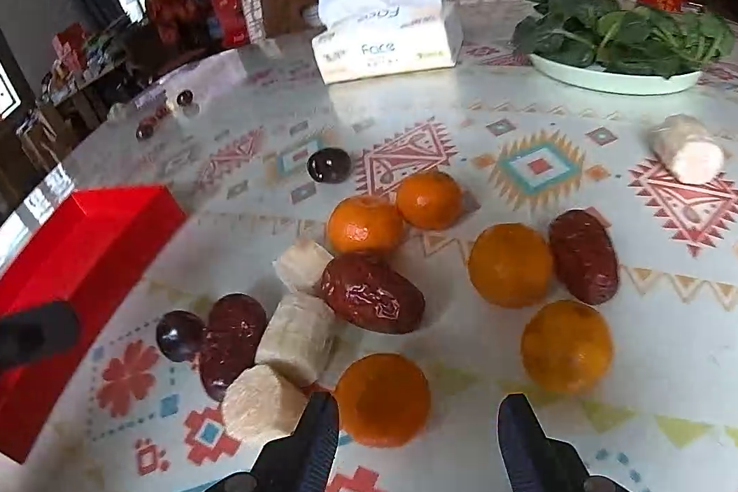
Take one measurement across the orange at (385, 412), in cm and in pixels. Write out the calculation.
Physical size ≈ 3.3 cm
Edges: (373, 354), (392, 446)
Apparent size = √((392 − 373)² + (446 − 354)²) = 94 px
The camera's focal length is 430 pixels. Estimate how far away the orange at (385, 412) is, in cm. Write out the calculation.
Depth = focal length × physical size / apparent size = 430 × 3.3 / 94 = 15.1 cm
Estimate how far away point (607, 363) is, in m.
0.135
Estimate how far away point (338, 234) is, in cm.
20.5
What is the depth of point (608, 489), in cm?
7.2
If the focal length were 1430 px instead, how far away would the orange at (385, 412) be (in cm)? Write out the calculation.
Depth = focal length × physical size / apparent size = 1430 × 3.3 / 94 = 50.2 cm
